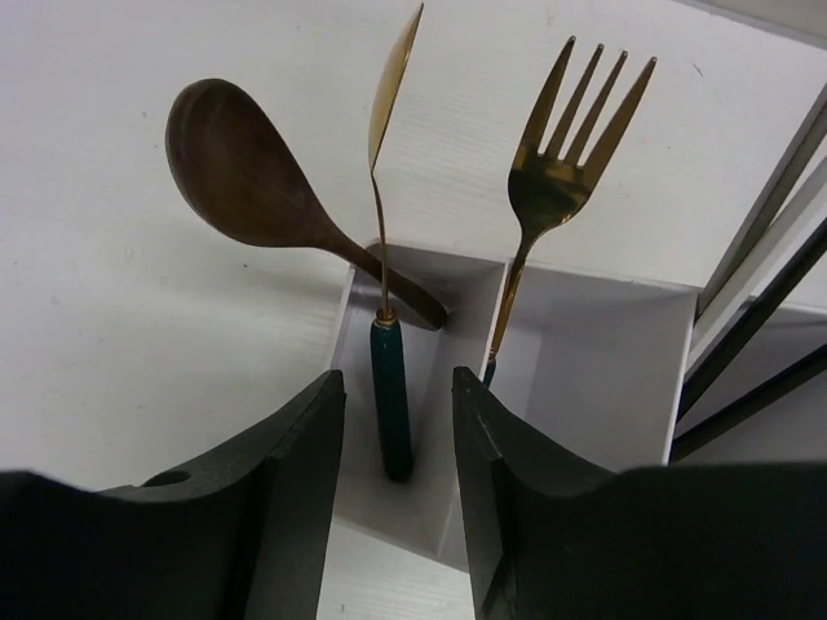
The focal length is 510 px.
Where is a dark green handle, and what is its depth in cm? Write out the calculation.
Position in the image: (385, 335)
Edges: (375, 402), (407, 399)
Size in pixels = sqrt((407 - 375)^2 + (402 - 399)^2) = 32 px
True size: about 1.2 cm
Depth = focal length * true size / size in pixels = 510 * 1.2 / 32 = 19.1 cm
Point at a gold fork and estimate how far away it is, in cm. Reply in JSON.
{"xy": [549, 203], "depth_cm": 15.2}
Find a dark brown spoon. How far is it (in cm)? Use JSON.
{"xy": [237, 173], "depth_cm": 11.7}
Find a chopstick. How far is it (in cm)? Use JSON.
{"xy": [742, 407], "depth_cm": 15.9}
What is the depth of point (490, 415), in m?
0.10
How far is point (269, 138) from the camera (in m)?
0.12
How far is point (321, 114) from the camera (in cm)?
24.9
